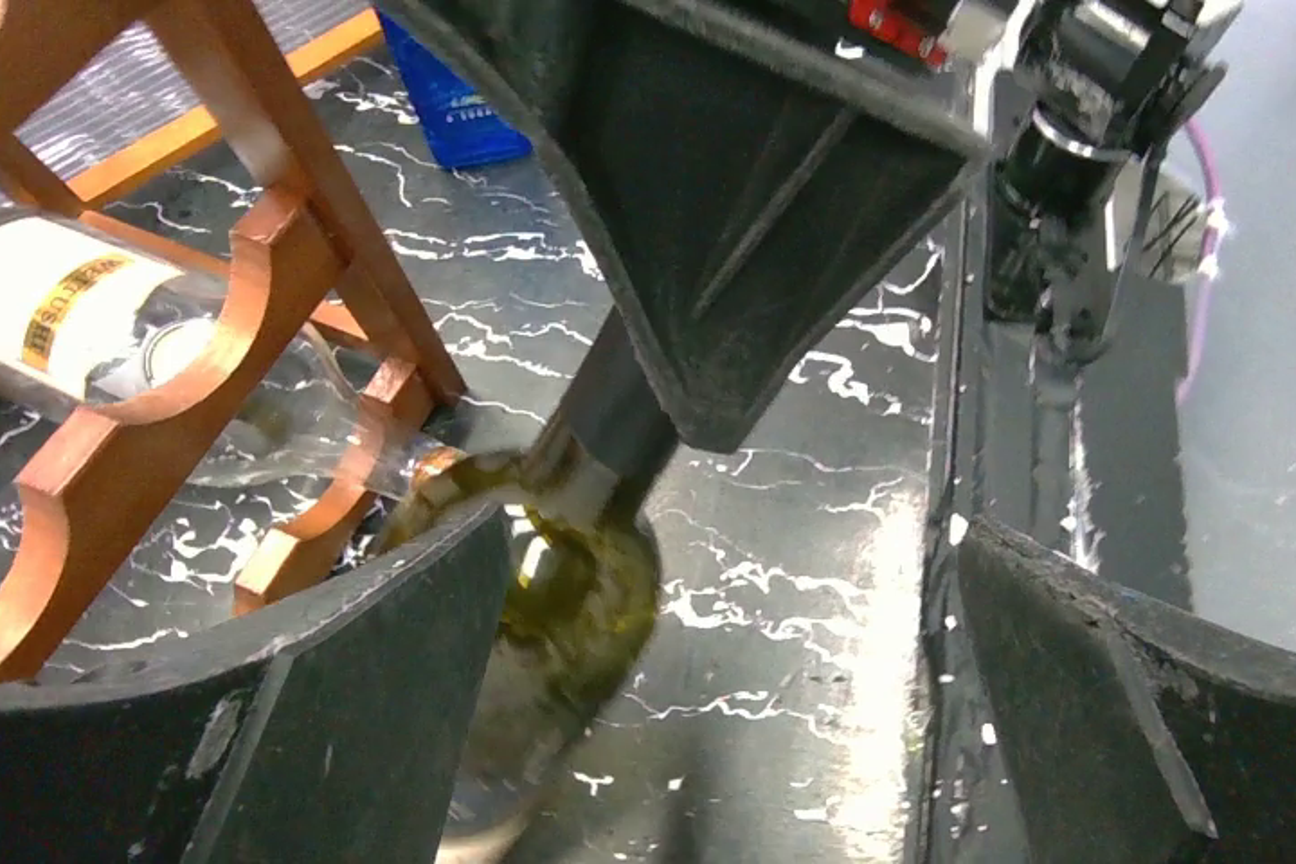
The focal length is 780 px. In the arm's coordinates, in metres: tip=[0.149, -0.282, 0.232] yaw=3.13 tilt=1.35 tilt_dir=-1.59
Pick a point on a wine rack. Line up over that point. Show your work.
Wine rack: pixel (105, 476)
Where the gripper would land: (706, 703)
Offset right in the picture: about -0.178 m
Offset up in the picture: about 0.039 m
Picture right, in the arm's axes = (cos(yaw), sin(yaw)) = (cos(3.13), sin(3.13)) = (-1.000, 0.012)
Picture up, in the arm's axes = (-sin(yaw), cos(yaw)) = (-0.012, -1.000)
Move = offset right * picture right + offset up * picture up = -0.178 * (-1.000, 0.012) + 0.039 * (-0.012, -1.000) = (0.178, -0.041) m
New position = tip + move = (0.149, -0.282) + (0.178, -0.041) = (0.327, -0.323) m
Length of the move = sqrt(0.178^2 + (-0.041)^2) = 0.183 m
Already lined up (within 0.02 m)? 0.183 >= 0.02, so no
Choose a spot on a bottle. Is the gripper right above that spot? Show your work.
Bottle: pixel (105, 319)
Where the gripper would land: (706, 703)
Offset right in the picture: about -0.248 m
Offset up in the picture: about 0.131 m
Picture right, in the arm's axes = (cos(yaw), sin(yaw)) = (cos(3.13), sin(3.13)) = (-1.000, 0.012)
Picture up, in the arm's axes = (-sin(yaw), cos(yaw)) = (-0.012, -1.000)
Move = offset right * picture right + offset up * picture up = -0.248 * (-1.000, 0.012) + 0.131 * (-0.012, -1.000) = (0.246, -0.134) m
New position = tip + move = (0.149, -0.282) + (0.246, -0.134) = (0.395, -0.416) m
Length of the move = sqrt(0.246^2 + (-0.134)^2) = 0.280 m
Lined up (within 0.02 m)? 0.280 >= 0.02, so no
